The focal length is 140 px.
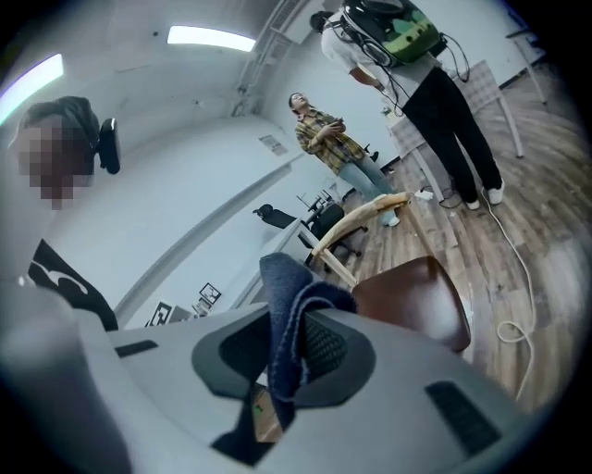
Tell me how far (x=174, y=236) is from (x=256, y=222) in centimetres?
105.1

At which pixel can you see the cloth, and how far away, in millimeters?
(289, 324), 82 millimeters

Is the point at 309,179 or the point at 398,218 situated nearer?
the point at 398,218

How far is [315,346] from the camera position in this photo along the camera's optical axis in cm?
7.6

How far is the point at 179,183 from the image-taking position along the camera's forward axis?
55.68 inches

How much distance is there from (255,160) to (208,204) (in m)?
1.182

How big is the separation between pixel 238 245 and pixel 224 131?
2.107 metres

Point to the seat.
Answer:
[417,297]

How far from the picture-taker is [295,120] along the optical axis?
2.634 metres

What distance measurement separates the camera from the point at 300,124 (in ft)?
3.707

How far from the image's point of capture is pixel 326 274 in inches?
62.76

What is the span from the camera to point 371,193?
113.9 cm

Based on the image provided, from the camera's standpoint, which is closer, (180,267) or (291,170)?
(180,267)

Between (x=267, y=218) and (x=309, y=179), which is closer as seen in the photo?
(x=267, y=218)

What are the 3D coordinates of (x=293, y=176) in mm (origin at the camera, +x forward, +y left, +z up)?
(2696, -95, 1229)

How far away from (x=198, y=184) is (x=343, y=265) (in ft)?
6.599

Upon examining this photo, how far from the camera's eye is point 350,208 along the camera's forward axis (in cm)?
252.8

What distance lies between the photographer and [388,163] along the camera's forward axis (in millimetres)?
2330

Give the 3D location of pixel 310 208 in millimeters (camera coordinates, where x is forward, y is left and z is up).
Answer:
(1844, -286, 381)
